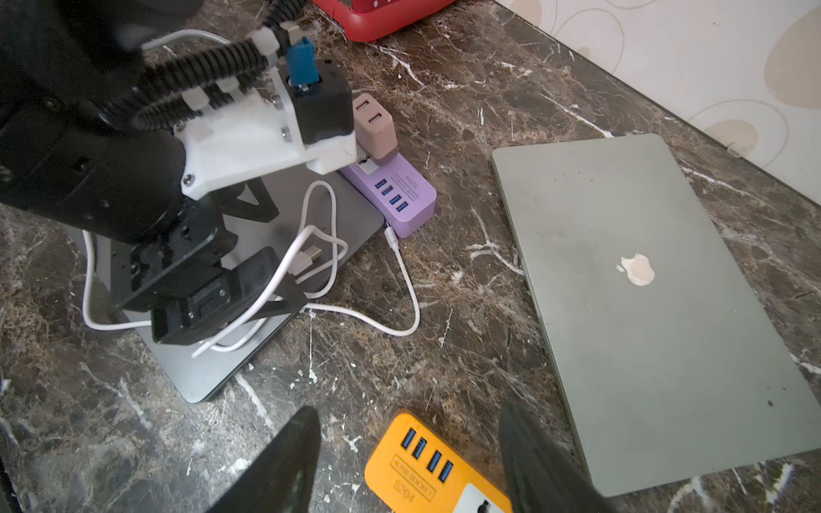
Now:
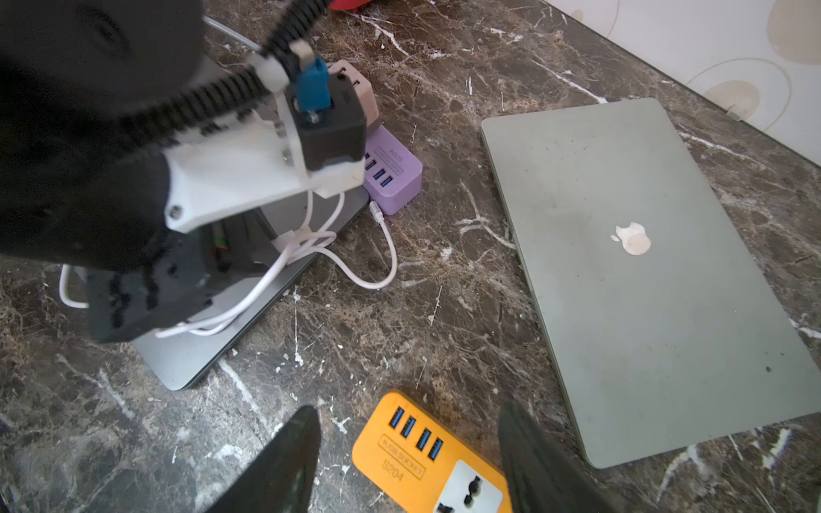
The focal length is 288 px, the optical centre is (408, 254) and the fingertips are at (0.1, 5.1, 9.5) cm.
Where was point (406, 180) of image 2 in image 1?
[421, 206]
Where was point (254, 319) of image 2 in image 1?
[271, 335]
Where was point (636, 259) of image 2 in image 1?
[640, 289]
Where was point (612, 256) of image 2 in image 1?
[617, 286]
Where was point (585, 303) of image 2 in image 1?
[591, 331]
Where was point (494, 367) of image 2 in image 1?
[502, 391]
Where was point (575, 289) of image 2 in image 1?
[582, 316]
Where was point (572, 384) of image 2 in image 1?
[578, 411]
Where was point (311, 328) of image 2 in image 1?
[325, 346]
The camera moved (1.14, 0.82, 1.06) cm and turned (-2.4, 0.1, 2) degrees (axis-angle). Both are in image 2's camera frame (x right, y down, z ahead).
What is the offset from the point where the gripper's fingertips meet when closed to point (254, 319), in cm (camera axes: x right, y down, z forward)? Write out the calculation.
Match in image 1: (271, 335)
Lens distortion: small
Without the rotation = (271, 335) rotated by (2.4, -0.1, -2) degrees = (275, 327)
Shift in x = 275 - 254 = 21 px
Pixels from centre = 275 - 408 = -133 px
Depth = (focal length * move right - pixels from centre * move ahead) / shift = (288 * 1.14 - (-133) * 1.06) / 21 = (328.32 - (-140.98)) / 21 = 469.3 / 21 = 22.3 cm
Right of the camera ~ -12.0 cm
Down from the camera ~ 4.7 cm
Offset = (right, down, depth) - fingertips = (-12.0, 4.7, 22.3) - (0.1, 5.1, 9.5) = (-12.1, -0.4, 12.8) cm
Is that point where the fingertips would close? no
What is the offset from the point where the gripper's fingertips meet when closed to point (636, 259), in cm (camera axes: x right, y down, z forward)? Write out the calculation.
Match in image 1: (640, 289)
Lens distortion: small, but non-square pixels can throw off triangulation
Estimated depth ~ 25.9 cm
Right of the camera = (x - centre x) * depth / focal length = (636 - 408) * 25.9 / 288 = 20.5 cm
Down from the camera = (y - centre y) * depth / focal length = (259 - 254) * 25.9 / 288 = 0.4 cm
Offset = (right, down, depth) - fingertips = (20.5, 0.4, 25.9) - (0.1, 5.1, 9.5) = (20.4, -4.7, 16.4) cm
Is that point where the fingertips would close? no
